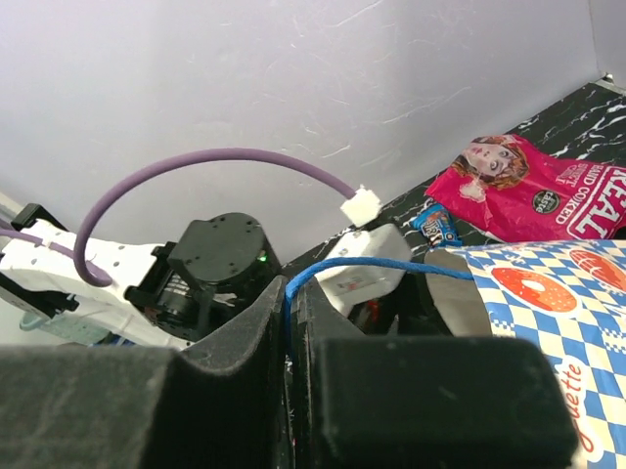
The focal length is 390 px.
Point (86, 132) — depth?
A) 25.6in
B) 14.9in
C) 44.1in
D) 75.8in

A

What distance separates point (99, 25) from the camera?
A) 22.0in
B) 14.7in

A

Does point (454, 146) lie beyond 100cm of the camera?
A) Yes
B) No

B

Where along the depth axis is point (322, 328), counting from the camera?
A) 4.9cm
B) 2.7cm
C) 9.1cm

C

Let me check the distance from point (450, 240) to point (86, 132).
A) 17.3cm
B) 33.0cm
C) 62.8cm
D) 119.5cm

C

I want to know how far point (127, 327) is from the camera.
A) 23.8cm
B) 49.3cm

B

